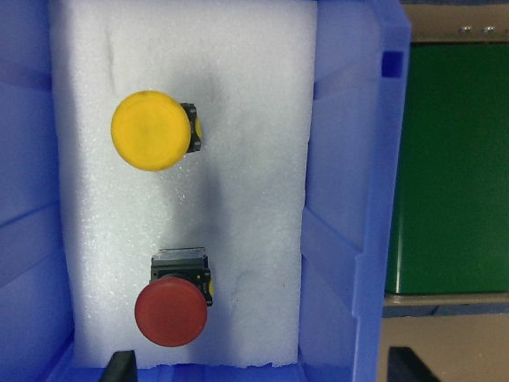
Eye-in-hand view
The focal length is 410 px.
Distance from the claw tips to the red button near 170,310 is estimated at 2.8 inches.
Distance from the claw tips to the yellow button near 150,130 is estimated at 4.5 inches.
